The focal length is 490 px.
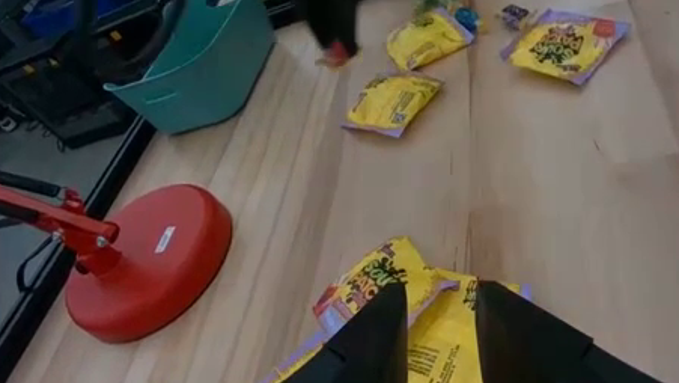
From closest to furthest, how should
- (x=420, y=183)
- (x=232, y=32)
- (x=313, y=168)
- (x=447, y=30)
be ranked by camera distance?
(x=420, y=183), (x=313, y=168), (x=447, y=30), (x=232, y=32)

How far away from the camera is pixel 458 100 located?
0.409m

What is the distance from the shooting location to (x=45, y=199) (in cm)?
37.8

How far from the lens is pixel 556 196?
0.301 meters

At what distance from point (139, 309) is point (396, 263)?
199mm

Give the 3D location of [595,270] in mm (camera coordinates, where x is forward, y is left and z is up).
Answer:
(256, -143, -44)

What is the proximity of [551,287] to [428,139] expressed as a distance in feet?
0.553

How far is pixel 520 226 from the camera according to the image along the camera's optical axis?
29.7 cm

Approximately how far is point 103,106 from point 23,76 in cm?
39.3

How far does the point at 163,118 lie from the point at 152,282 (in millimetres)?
243

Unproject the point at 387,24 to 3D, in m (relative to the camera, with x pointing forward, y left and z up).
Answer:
(0.553, -0.055, 0.185)

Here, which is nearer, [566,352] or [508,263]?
[566,352]

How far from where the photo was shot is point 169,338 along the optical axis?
1.208 ft

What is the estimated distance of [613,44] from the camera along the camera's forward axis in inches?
14.58

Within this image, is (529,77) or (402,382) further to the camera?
(529,77)

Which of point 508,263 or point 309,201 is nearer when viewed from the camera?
point 508,263

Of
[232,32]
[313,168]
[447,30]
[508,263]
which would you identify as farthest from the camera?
[232,32]

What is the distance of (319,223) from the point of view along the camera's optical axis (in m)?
0.381

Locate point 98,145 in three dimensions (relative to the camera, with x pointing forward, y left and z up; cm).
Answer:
(280.4, 129.9, 24.4)

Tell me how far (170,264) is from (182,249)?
0.56 inches

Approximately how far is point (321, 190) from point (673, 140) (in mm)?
257

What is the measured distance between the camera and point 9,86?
2.790 metres

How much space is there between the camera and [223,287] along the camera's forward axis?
381 millimetres
